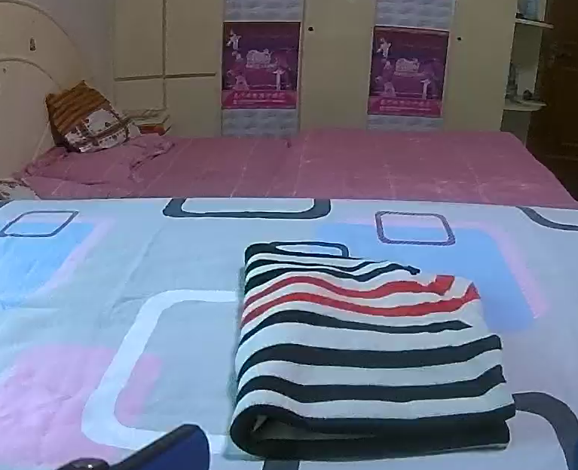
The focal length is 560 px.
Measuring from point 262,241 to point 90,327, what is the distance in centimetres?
27.0

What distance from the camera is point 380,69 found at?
8.761 feet

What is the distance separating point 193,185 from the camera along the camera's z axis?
1746 mm

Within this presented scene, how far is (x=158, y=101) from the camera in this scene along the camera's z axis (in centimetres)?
272.8

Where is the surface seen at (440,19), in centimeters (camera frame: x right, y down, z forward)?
(70.3, -108.3, 256.6)

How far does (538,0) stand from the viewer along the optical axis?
110.98 inches

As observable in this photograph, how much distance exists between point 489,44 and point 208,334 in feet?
8.42

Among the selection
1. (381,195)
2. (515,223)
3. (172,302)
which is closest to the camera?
(172,302)

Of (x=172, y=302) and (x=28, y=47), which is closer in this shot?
(x=172, y=302)

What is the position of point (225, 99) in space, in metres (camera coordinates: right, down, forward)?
(-0.328, -0.672, 2.733)

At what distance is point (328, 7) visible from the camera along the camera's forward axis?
2.56 metres

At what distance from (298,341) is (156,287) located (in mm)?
251

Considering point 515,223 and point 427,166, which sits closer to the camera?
point 515,223

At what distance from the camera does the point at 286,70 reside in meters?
2.68

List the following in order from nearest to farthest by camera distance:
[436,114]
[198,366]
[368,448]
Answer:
[368,448] → [198,366] → [436,114]

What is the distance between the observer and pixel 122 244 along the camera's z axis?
71.3 centimetres

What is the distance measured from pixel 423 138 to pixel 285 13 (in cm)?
99.1

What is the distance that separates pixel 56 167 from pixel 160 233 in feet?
4.05

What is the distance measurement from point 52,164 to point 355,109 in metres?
1.52

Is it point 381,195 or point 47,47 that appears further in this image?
point 47,47

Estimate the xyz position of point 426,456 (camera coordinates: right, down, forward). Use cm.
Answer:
(9.0, 14.9, 35.0)

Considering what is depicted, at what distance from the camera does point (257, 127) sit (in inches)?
109.35

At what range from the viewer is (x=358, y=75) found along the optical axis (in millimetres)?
2685
